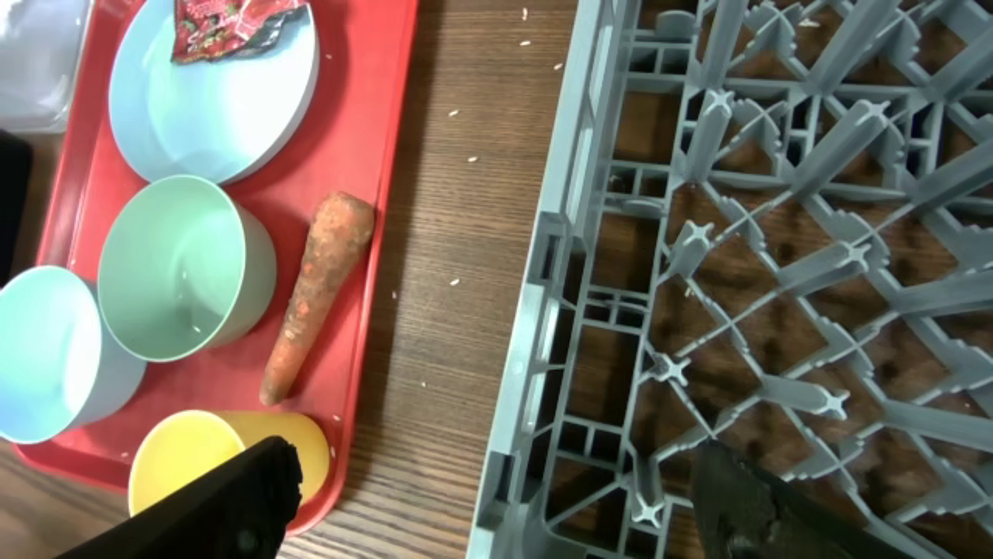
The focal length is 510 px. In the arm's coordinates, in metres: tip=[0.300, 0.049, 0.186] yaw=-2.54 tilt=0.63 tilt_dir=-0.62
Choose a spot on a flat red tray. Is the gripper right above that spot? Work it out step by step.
Flat red tray: at (380, 233)
Spot straight below the gripper: (575, 394)
Error right in the image ≈ -0.119 m
Error up in the image ≈ 0.096 m
Image right, in the arm's axes = (cos(yaw), sin(yaw)) = (cos(-2.54), sin(-2.54)) = (-0.824, -0.566)
Image up, in the arm's axes = (-sin(yaw), cos(yaw)) = (0.566, -0.824)
Move = error right * image right + error up * image up = -0.119 * (-0.824, -0.566) + 0.096 * (0.566, -0.824) = (0.152, -0.012) m
Target = tip + move = (0.300, 0.049) + (0.152, -0.012) = (0.452, 0.037) m
Length of the move = sqrt(0.152^2 + (-0.012)^2) = 0.152 m
Lined up (within 0.02 m)? 0.152 >= 0.02, so no
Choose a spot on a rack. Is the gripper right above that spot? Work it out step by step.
Rack: at (745, 233)
Spot straight below the gripper: (575, 394)
Error right in the image ≈ 0.090 m
Error up in the image ≈ 0.086 m
Image right, in the arm's axes = (cos(yaw), sin(yaw)) = (cos(-2.54), sin(-2.54)) = (-0.824, -0.566)
Image up, in the arm's axes = (-sin(yaw), cos(yaw)) = (0.566, -0.824)
Move = error right * image right + error up * image up = 0.090 * (-0.824, -0.566) + 0.086 * (0.566, -0.824) = (-0.025, -0.122) m
Target = tip + move = (0.300, 0.049) + (-0.025, -0.122) = (0.275, -0.073) m
Length of the move = sqrt((-0.025)^2 + (-0.122)^2) = 0.125 m
Lined up (within 0.02 m)? 0.125 >= 0.02, so no
